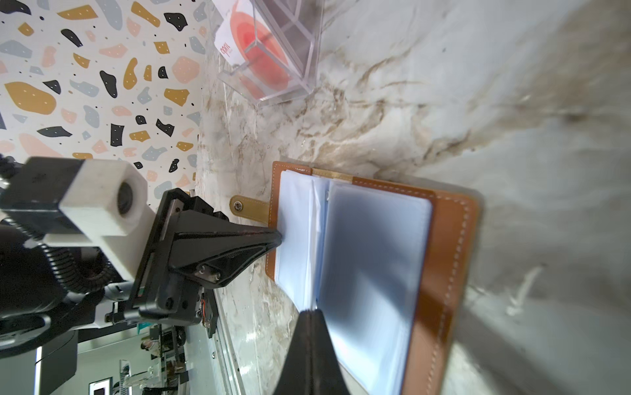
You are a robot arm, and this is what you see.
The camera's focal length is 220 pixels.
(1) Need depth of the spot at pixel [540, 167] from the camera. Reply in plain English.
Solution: Approximately 6.8 centimeters.
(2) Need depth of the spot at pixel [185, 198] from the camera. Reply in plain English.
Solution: Approximately 21.0 centimeters.
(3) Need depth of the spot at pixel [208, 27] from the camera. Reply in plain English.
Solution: Approximately 52.9 centimeters.
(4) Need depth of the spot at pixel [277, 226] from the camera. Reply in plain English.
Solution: Approximately 19.2 centimeters.
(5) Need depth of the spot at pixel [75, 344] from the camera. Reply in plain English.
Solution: Approximately 83.5 centimeters.
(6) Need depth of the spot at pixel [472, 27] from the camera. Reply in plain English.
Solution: Approximately 8.2 centimeters.
